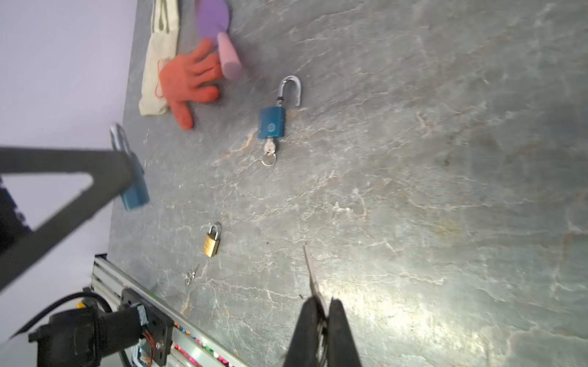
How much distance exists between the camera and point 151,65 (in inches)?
21.69

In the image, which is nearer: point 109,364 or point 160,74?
point 160,74

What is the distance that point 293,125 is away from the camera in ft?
0.978

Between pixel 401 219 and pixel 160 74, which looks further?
pixel 160 74

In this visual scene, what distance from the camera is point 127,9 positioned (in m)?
0.707

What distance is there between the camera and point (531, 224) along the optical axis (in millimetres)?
153

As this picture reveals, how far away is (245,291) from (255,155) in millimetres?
169

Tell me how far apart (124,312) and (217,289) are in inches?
8.44

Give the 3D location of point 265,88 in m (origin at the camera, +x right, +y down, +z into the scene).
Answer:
(-0.037, -0.121, 0.335)

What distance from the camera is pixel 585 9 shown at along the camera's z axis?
139 mm

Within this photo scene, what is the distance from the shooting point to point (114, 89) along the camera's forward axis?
0.691 metres

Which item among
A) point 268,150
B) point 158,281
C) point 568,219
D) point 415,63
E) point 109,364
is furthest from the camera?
point 109,364

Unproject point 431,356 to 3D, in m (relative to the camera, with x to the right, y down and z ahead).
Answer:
(0.110, 0.129, 0.189)

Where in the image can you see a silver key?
[312, 270]

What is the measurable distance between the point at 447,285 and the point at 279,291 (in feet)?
0.594

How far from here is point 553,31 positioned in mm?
149

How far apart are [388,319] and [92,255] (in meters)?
0.783

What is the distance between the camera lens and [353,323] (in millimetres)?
233
